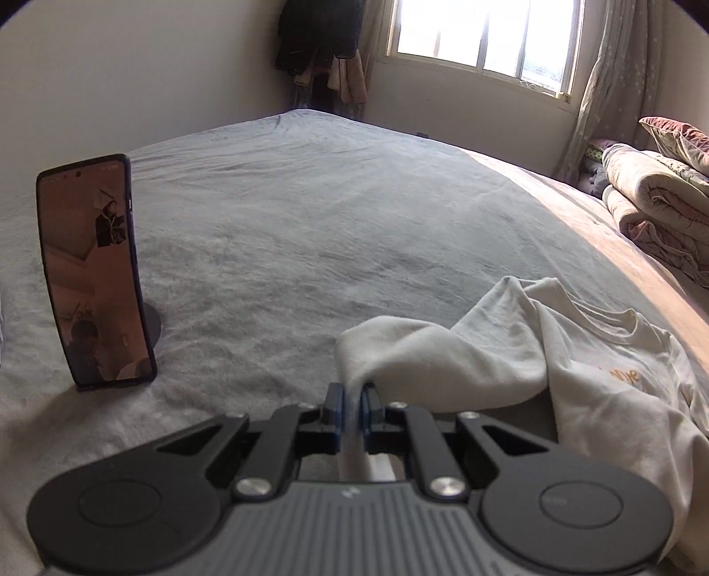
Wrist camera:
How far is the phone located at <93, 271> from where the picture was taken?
0.174m.
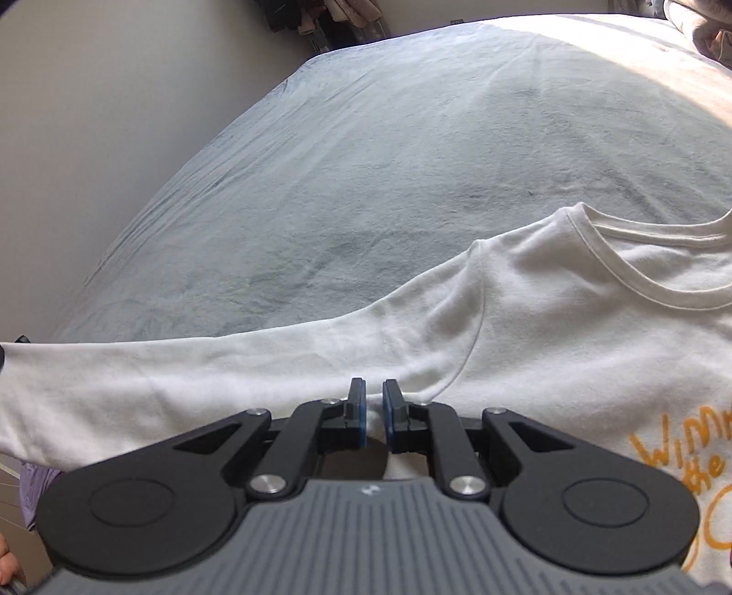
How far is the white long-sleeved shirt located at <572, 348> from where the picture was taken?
0.155m.
